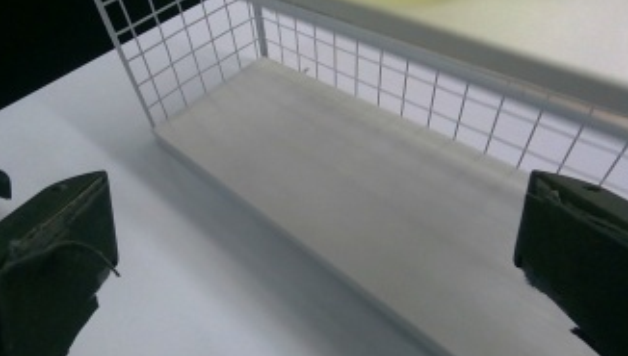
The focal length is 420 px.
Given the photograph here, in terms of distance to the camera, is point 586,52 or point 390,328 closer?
point 586,52

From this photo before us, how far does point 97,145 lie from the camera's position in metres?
0.403

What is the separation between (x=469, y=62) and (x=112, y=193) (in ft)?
1.080

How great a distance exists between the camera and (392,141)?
0.355 metres

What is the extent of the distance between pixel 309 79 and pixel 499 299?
261 mm

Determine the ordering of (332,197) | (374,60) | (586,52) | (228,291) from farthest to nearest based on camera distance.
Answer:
(374,60) > (332,197) > (228,291) > (586,52)

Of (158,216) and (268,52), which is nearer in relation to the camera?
(158,216)

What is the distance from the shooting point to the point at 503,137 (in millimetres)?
373

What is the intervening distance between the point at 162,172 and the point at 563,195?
0.344 meters

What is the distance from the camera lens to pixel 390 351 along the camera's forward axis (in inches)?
10.29

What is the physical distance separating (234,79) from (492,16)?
0.341 meters

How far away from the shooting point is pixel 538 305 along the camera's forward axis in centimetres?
25.9

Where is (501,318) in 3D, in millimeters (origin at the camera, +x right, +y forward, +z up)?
(108, 255, -81)

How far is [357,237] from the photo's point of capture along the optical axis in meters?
0.297

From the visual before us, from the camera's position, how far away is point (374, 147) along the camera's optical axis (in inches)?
13.86

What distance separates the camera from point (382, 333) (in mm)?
268

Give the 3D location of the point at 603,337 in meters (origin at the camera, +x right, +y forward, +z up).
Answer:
(0.049, 0.076, -0.027)

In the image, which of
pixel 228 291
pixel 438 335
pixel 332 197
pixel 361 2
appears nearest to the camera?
pixel 361 2

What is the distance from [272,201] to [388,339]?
4.97 inches

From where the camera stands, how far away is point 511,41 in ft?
0.381

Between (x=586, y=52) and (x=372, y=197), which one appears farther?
(x=372, y=197)

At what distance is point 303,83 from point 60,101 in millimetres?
287

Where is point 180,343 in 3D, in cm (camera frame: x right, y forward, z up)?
(-8.8, 27.1, -10.8)
